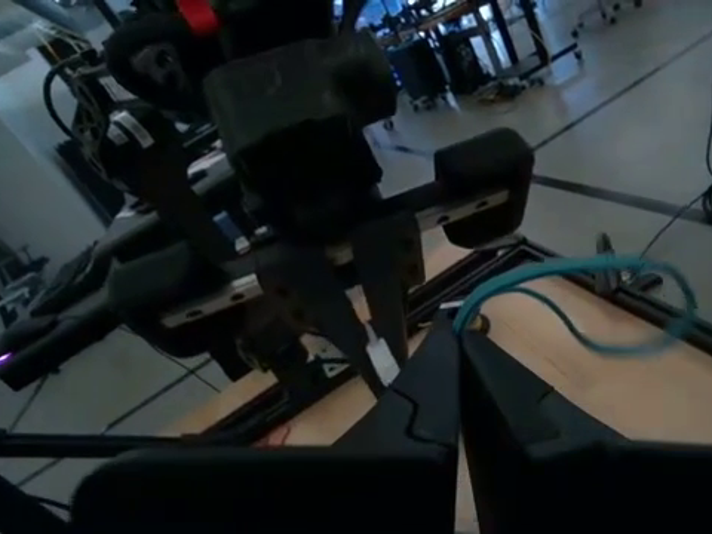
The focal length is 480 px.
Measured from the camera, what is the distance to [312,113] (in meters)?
0.172

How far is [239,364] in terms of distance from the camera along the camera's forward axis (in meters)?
1.009

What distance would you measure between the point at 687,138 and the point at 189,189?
2374 mm

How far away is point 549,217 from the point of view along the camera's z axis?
218.4 cm

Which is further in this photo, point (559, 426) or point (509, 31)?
point (509, 31)

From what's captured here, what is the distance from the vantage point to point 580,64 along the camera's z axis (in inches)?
153.49

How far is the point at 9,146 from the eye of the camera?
4838mm

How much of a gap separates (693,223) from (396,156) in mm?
2803

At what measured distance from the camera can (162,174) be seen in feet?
1.734

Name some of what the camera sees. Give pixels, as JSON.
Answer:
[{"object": "single teal band", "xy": [579, 297]}]

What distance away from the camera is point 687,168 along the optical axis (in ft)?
6.257

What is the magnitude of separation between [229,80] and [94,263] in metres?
1.015

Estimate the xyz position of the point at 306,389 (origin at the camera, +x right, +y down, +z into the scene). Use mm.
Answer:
(-66, 167, 666)

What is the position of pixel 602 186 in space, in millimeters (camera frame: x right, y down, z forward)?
(1168, -383, 2157)

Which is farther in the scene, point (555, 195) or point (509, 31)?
point (509, 31)

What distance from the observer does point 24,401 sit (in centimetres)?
357.7

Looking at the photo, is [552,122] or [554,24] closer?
[552,122]

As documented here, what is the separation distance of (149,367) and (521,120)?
3030 millimetres
